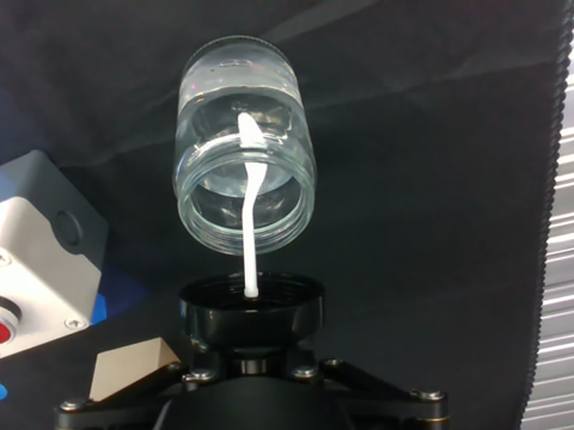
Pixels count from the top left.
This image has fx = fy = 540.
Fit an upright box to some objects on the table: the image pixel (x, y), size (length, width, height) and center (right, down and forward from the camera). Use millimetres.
- clear glass jar: [229, 77], [66, 60, 95], [-23, -36, 270] mm

